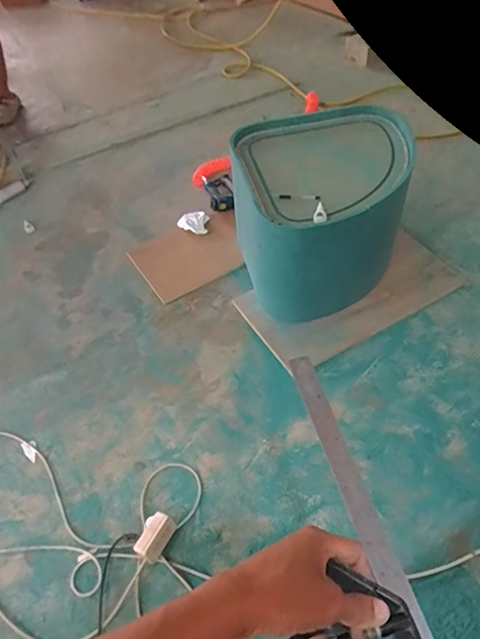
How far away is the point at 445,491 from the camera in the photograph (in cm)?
125.2

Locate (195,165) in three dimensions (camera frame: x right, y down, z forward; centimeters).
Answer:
(-19.1, -65.8, 209.4)

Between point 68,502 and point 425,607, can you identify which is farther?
point 68,502

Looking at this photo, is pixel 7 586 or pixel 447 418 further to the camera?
pixel 447 418

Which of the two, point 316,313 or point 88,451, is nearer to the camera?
point 88,451

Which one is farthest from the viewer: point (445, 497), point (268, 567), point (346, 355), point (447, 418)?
point (346, 355)

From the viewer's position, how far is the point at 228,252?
1.836 metres

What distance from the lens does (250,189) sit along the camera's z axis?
1458 mm

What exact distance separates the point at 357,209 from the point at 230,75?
1.571m

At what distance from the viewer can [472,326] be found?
155.8cm

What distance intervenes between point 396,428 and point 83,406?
0.922 meters

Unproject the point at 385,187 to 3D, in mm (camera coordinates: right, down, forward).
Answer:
(418, -378, 1405)

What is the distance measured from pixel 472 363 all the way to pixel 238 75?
1.927 metres

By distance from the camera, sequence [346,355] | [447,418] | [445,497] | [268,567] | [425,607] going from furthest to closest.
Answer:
1. [346,355]
2. [447,418]
3. [445,497]
4. [425,607]
5. [268,567]

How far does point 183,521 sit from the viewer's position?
125.1 cm

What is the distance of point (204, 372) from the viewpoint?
59.47 inches

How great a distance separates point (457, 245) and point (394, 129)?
0.505 metres

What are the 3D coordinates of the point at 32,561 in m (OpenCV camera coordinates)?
(-0.510, 0.598, 1.207)

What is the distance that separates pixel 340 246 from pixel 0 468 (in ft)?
3.719

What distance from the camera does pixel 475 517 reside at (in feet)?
3.942

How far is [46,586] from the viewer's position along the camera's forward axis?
1.166m

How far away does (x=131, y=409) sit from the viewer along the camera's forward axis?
4.829 feet

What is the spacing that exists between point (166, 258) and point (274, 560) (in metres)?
1.520
